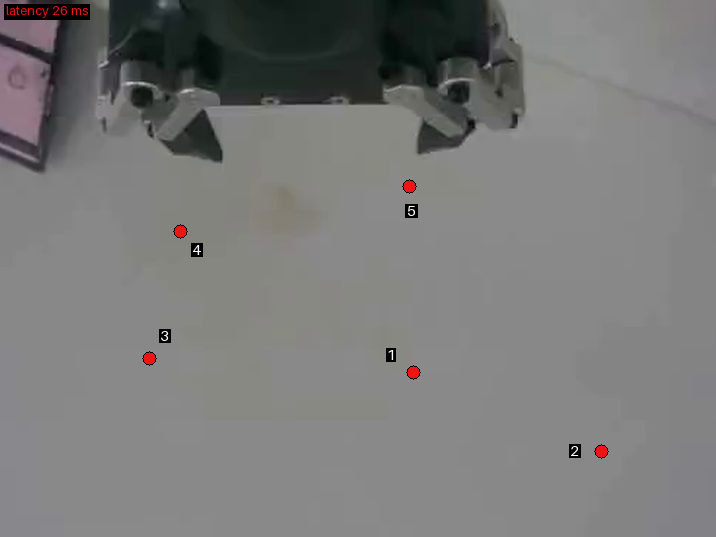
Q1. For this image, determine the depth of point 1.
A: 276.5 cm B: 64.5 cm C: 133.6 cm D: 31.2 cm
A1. B: 64.5 cm

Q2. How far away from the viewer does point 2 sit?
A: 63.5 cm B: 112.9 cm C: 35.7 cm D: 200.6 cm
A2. A: 63.5 cm

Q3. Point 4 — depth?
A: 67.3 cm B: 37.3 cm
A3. A: 67.3 cm

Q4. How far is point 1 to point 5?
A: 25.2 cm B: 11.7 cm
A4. A: 25.2 cm

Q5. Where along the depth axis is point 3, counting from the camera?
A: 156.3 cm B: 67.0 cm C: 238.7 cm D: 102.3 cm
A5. B: 67.0 cm

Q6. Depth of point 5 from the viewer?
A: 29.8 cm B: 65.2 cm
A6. B: 65.2 cm

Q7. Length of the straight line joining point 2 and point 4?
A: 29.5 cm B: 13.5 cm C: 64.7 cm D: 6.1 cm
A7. C: 64.7 cm

